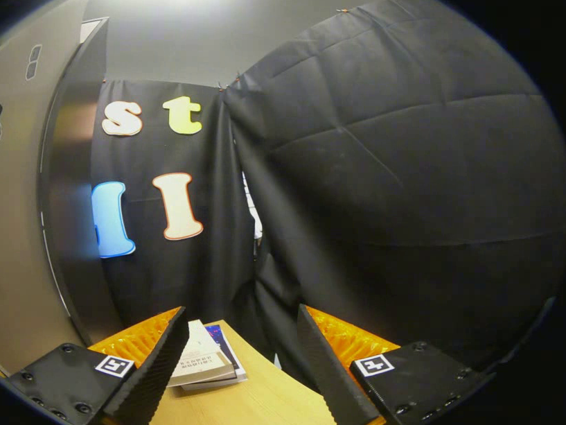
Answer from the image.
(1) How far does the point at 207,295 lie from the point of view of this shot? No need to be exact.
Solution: 84 cm.
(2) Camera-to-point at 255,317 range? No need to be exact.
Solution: 94 cm.
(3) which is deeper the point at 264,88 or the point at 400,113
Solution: The point at 264,88.
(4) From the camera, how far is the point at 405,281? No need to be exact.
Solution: 49 cm.
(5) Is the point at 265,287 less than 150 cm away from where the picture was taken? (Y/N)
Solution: Y.
